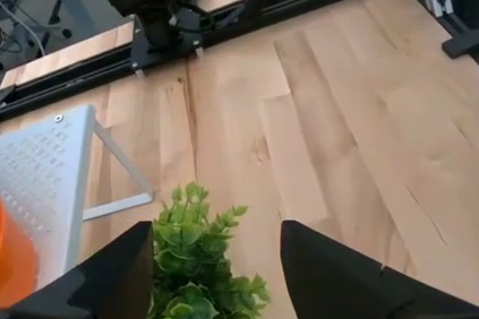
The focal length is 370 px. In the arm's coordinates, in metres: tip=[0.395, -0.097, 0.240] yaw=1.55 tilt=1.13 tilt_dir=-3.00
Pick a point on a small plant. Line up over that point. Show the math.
Small plant: pixel (200, 275)
Spot straight below the gripper: below the image
Gap right in the image ≈ -0.040 m
Gap up in the image ≈ 0.050 m
Image right, in the arm's axes = (cos(yaw), sin(yaw)) = (cos(1.55), sin(1.55)) = (0.021, 1.000)
Image up, in the arm's axes = (-sin(yaw), cos(yaw)) = (-1.000, 0.021)
Move = gap right × image right + gap up × image up = -0.040 × (0.021, 1.000) + 0.050 × (-1.000, 0.021) = (-0.051, -0.039) m
New position = tip + move = (0.395, -0.097) + (-0.051, -0.039) = (0.344, -0.136) m
Length of the move = √((-0.051)² + (-0.039)²) = 0.064 m
Lined up before moving (within 0.02 m)? 0.064 ≥ 0.02, so no
